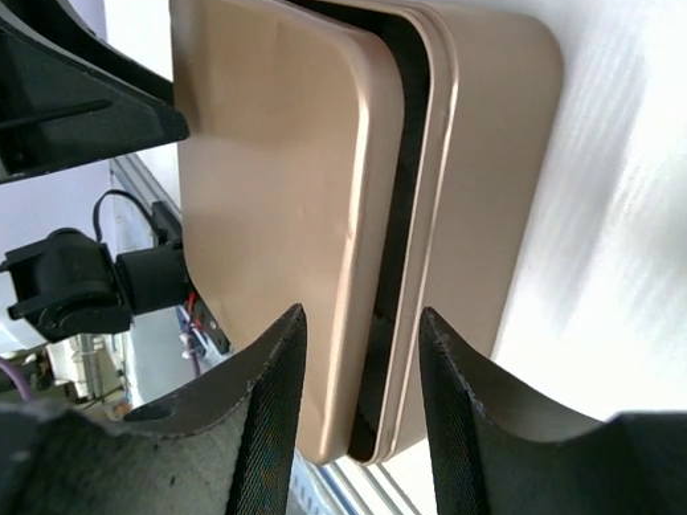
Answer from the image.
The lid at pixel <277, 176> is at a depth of 8 inches.
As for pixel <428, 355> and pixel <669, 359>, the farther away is pixel <669, 359>.
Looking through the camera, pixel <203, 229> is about 11 inches away.
